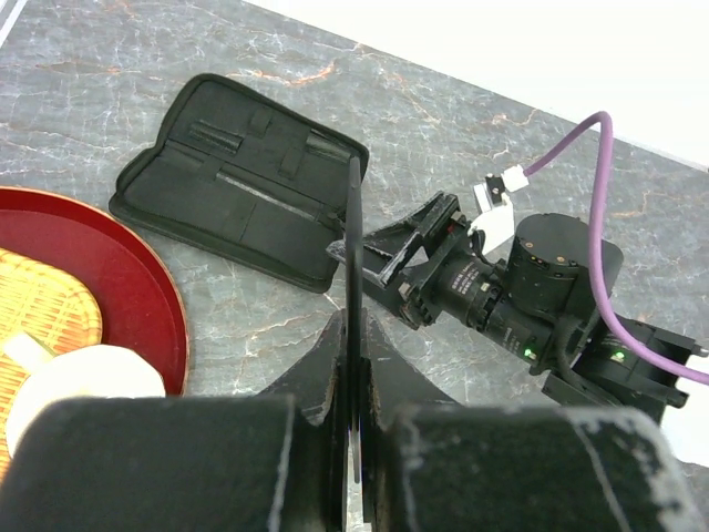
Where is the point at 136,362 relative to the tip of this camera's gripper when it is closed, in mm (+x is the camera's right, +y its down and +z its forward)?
(-142, 43, 127)

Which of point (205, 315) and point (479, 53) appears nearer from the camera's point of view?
point (205, 315)

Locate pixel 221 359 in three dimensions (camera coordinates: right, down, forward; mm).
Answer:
(-131, 86, 405)

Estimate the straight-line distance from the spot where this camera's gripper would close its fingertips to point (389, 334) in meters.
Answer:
0.328

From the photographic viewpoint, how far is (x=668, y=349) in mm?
297

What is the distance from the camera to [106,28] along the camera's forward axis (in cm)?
48.9

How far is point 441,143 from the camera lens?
601 mm

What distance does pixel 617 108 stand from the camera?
2.397 ft

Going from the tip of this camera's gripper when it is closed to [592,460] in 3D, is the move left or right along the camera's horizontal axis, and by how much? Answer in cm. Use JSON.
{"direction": "right", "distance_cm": 1.8}

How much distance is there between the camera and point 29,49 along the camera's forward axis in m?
0.449

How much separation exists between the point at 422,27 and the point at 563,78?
0.807ft

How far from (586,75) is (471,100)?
195 mm

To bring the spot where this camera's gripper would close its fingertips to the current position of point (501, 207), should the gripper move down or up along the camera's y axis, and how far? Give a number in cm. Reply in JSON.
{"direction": "up", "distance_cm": 7.4}

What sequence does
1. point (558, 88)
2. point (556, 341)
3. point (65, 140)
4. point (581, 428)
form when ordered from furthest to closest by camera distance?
point (558, 88) → point (65, 140) → point (556, 341) → point (581, 428)

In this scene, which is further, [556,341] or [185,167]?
[185,167]

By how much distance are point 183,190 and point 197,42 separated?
21.8cm

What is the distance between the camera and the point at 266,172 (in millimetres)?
482

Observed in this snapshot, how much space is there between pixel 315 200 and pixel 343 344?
15.49 inches

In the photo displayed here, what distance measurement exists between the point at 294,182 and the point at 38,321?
10.71 inches

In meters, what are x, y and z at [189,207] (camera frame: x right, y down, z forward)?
(-0.166, -0.058, 0.421)

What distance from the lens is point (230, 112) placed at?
48.9 centimetres

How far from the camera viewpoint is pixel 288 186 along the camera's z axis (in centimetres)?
48.4

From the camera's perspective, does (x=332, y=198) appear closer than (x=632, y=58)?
Yes

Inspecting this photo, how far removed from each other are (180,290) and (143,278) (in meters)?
0.034

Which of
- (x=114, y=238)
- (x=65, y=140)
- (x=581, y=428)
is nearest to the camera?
(x=581, y=428)

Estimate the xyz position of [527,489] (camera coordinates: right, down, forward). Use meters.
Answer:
(0.012, 0.015, 0.030)

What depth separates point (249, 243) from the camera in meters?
0.426
